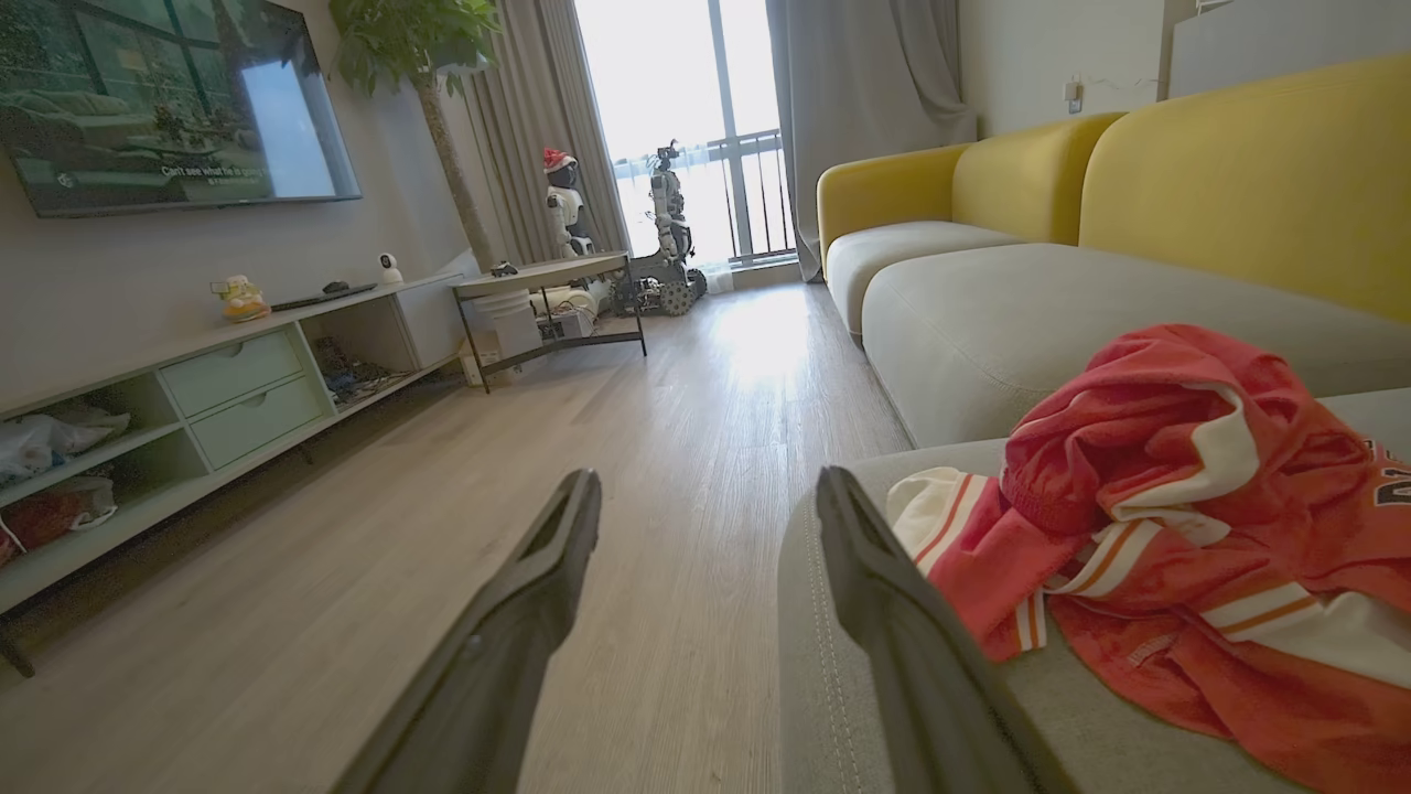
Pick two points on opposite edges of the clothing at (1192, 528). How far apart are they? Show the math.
Actual span ~ 17.4 cm
Edge pixels: (1125, 696), (1263, 351)
Span in the image = sqrt((1263 - 1125)**2 + (696 - 351)**2) = 372 px
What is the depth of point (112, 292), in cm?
152.1
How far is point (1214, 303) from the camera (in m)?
0.771
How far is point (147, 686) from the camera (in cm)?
92.3
